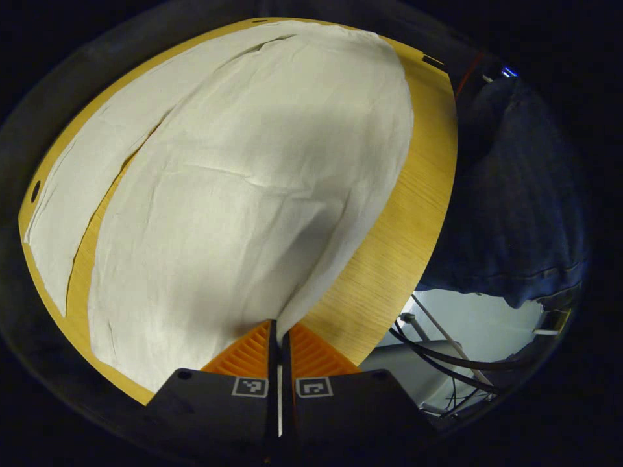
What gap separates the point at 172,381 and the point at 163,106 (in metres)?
0.284

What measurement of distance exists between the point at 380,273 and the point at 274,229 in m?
0.087

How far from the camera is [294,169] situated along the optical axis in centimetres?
14.5

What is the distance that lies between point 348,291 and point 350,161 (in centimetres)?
11.1

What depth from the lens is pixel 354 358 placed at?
0.141 meters

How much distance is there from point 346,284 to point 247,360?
0.090 m

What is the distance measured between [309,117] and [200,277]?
0.172m

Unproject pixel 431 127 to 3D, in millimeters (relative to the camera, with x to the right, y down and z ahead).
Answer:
(140, -132, 175)

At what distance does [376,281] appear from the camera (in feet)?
0.489

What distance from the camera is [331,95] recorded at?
0.160 meters

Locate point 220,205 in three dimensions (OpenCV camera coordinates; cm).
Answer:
(-6.5, -2.3, 13.7)

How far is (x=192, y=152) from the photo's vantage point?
140 mm

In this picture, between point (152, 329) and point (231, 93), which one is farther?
point (231, 93)

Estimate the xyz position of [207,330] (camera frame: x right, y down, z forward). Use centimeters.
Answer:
(-7.5, 8.4, 12.6)

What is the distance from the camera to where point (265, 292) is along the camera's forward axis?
13.5cm

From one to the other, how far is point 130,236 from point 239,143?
0.426 feet

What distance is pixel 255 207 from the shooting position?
0.455ft

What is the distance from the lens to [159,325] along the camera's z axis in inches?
4.76

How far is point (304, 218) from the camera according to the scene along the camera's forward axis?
0.463 ft
